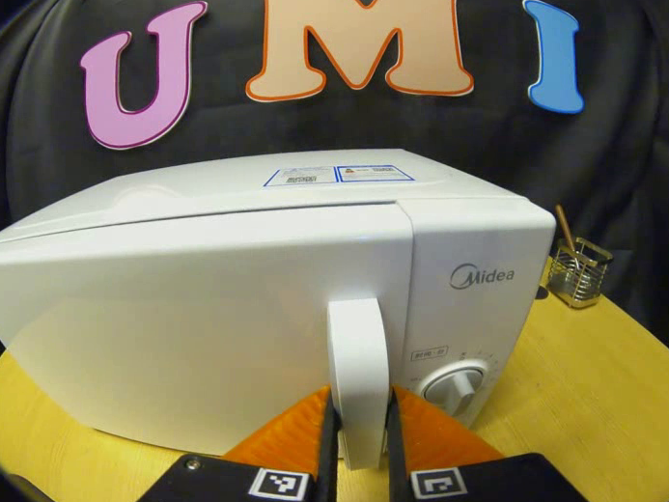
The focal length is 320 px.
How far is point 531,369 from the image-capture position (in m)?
0.296

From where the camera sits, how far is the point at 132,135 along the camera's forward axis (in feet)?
1.425

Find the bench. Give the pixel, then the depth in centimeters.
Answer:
(591, 387), 24.1 centimeters

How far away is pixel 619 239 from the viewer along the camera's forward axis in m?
0.543

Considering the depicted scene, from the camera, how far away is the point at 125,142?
43.8 centimetres

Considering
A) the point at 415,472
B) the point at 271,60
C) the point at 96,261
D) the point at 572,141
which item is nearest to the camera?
the point at 415,472

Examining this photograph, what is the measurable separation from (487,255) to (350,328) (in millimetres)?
67

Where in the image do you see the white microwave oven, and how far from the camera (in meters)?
[243,291], 0.118 meters

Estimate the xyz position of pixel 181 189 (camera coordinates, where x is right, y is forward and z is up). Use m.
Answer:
(-0.101, 0.181, 0.046)

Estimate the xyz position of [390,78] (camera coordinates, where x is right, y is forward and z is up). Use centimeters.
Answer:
(8.2, 40.8, 30.8)

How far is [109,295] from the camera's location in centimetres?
11.6

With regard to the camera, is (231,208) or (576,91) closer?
(231,208)

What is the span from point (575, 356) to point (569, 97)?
1.776 feet

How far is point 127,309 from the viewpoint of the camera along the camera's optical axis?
0.120 metres

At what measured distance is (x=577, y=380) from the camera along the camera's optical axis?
25.8 centimetres

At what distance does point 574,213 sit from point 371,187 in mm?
627

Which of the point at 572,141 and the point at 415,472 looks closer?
the point at 415,472

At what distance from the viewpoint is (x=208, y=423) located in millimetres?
163

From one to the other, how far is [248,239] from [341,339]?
5.4cm
